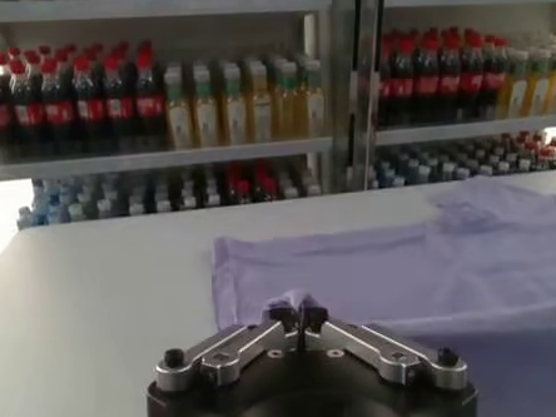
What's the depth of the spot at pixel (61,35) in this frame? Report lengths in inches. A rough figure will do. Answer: 47 inches
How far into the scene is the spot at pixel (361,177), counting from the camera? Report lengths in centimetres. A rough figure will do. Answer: 109 centimetres
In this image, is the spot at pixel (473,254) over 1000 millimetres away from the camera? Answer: No
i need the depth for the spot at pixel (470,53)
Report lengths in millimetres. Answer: 1164 millimetres
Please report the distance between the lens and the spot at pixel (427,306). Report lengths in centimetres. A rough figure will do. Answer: 40 centimetres
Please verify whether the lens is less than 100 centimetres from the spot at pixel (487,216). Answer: Yes
